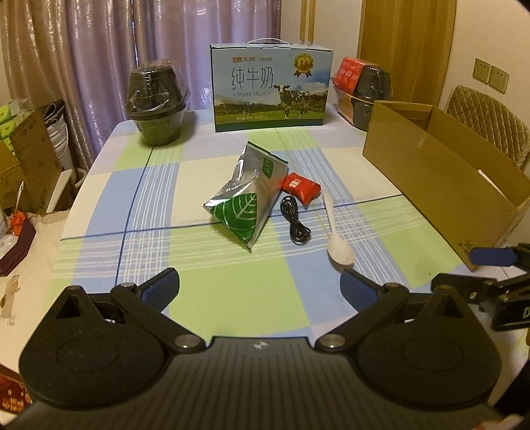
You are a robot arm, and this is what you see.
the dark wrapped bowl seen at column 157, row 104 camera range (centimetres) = 42.5
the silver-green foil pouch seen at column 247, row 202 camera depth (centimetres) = 32.5
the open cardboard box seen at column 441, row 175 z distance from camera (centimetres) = 30.7
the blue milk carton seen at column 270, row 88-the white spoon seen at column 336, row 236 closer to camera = white spoon
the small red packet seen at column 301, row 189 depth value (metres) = 0.376
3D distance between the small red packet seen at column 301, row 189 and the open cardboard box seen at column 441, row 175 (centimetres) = 22.9
